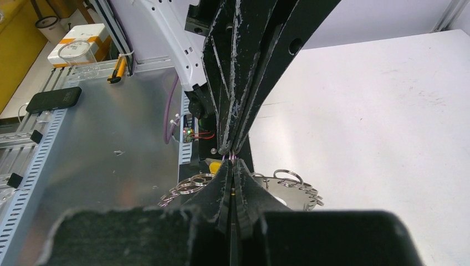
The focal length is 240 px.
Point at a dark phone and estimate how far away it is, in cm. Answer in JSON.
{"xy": [52, 99], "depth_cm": 69.2}
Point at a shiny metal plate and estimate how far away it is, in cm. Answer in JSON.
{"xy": [111, 154], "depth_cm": 57.0}
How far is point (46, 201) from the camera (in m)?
0.515
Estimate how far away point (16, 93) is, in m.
1.924
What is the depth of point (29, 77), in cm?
203.4
